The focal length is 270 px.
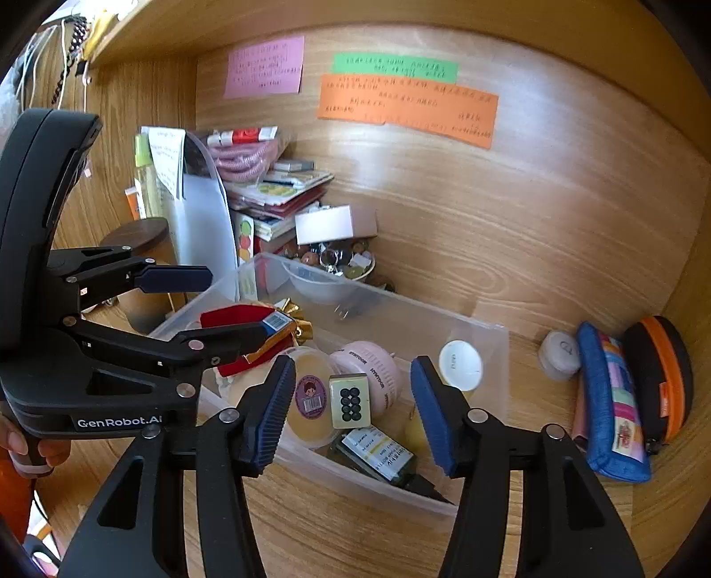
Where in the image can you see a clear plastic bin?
[493,355]

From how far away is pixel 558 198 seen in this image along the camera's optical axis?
22.0cm

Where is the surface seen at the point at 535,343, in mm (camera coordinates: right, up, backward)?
(250, -64, -308)

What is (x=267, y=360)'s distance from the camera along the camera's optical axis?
0.188m

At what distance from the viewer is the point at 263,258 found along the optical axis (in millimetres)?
280

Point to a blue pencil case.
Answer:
[611, 400]

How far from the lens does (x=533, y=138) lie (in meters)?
0.202

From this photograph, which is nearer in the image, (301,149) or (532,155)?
(532,155)

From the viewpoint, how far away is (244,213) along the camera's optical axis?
0.284 m

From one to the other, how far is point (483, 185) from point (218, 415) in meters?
0.305

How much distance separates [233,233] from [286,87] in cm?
21.0

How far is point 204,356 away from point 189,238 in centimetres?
29.0

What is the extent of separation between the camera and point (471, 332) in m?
0.225

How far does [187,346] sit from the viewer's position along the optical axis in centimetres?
10.0

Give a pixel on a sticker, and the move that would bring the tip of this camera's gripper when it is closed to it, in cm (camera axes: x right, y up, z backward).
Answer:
(308, 400), offset (-2.8, -2.9, -3.4)

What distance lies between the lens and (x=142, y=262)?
135mm

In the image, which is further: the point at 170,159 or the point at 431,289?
the point at 431,289

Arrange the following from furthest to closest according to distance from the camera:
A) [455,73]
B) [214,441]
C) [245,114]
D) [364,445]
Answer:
[245,114] > [455,73] > [364,445] > [214,441]

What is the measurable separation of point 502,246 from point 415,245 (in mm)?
108

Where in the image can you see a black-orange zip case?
[662, 378]

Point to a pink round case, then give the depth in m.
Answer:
[378, 369], 0.186 m

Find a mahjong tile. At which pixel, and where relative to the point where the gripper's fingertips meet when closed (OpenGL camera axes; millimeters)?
[350, 400], offset (-1, -29, -34)

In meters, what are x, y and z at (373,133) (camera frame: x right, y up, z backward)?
(0.025, 0.188, -0.279)
